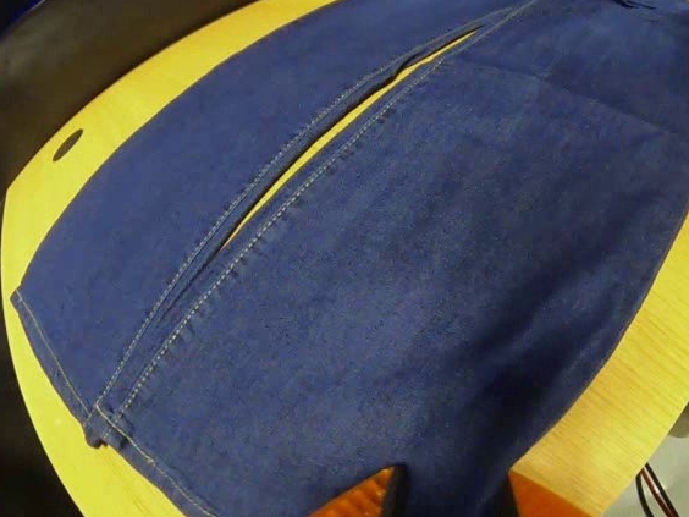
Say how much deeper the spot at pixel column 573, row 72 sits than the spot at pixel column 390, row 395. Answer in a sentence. The spot at pixel column 573, row 72 sits 5.7 centimeters further back.
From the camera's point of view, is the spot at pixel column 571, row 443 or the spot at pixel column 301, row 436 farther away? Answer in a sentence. I'd go with the spot at pixel column 301, row 436.
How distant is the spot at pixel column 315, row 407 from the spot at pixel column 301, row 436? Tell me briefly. 1.4 centimeters
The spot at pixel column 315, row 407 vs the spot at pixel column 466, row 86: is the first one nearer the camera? yes
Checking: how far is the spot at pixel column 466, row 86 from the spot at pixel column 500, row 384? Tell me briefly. approx 17.6 centimeters
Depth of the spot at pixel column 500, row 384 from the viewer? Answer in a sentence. Its depth is about 11.6 centimeters.
